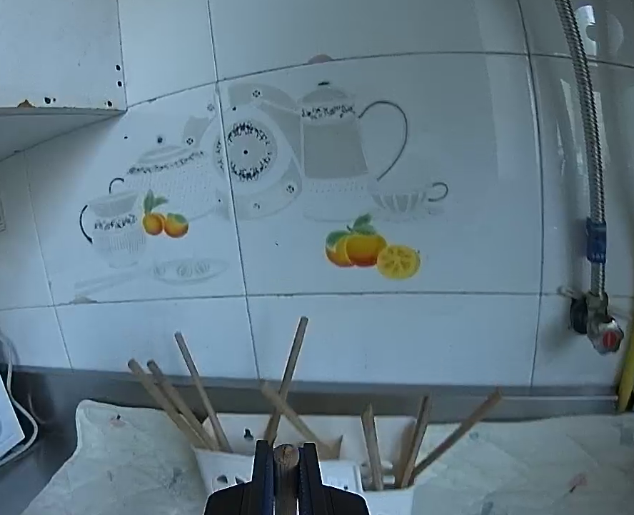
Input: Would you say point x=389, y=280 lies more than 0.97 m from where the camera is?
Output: nope
